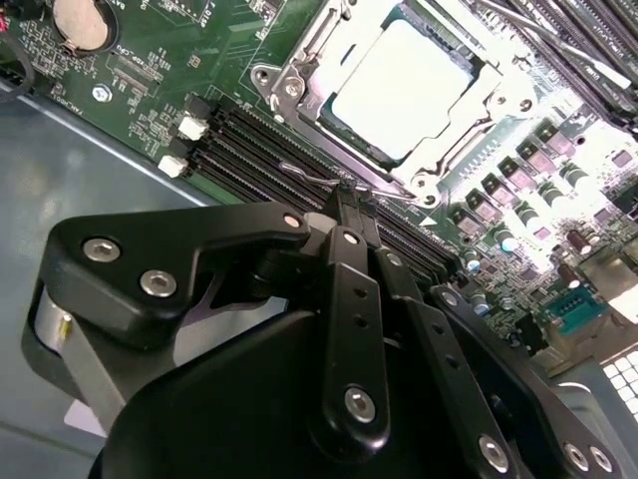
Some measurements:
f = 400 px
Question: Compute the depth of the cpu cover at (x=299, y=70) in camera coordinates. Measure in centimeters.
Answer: ~15.5 centimeters

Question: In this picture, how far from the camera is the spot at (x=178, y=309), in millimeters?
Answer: ~70 millimeters

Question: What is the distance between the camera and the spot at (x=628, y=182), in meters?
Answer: ~0.179 meters

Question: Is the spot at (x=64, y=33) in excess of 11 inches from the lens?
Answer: Nope

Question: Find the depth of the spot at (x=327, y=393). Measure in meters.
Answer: ~0.062 meters

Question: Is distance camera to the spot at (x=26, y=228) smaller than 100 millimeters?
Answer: Nope

